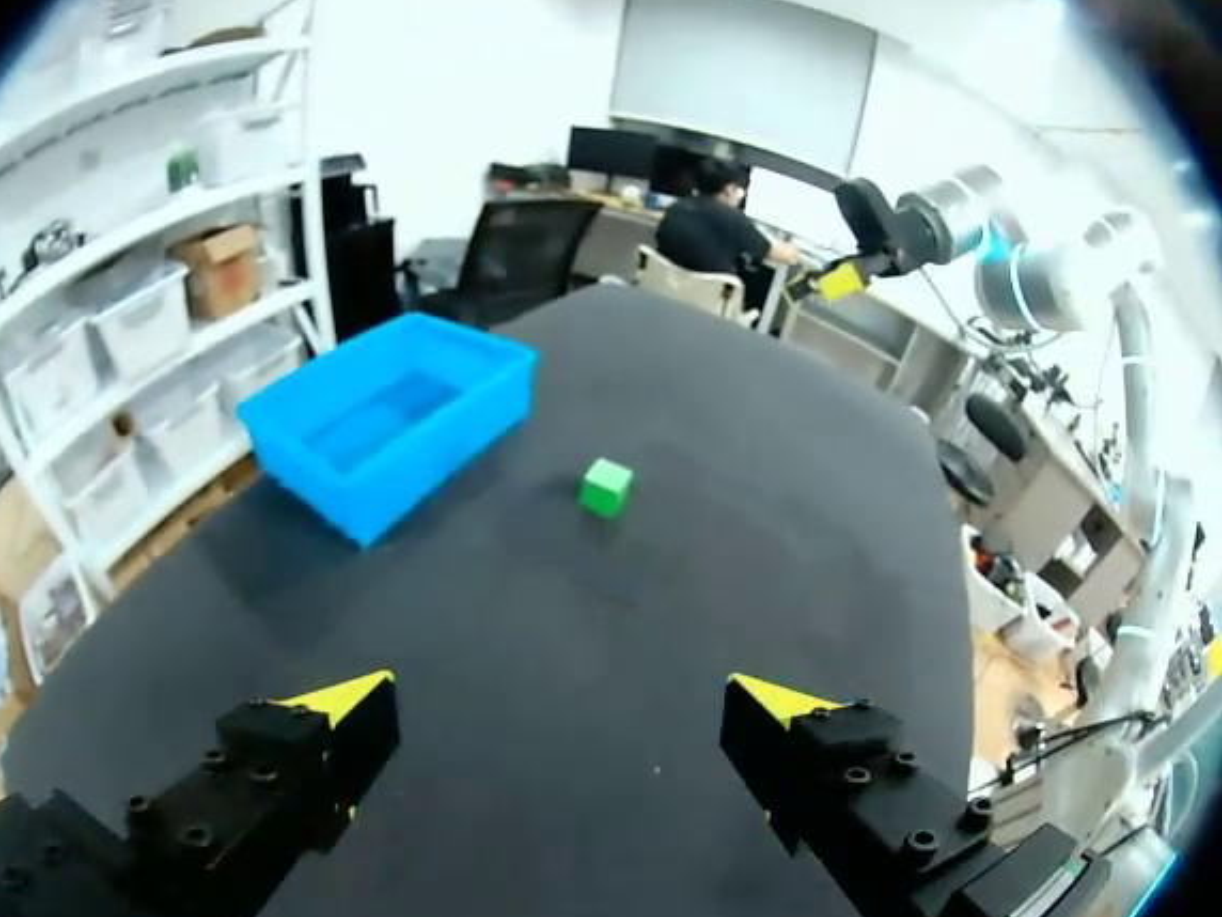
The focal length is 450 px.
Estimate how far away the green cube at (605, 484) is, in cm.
36.0
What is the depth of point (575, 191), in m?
2.375
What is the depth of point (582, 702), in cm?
25.2
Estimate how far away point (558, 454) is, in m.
0.410
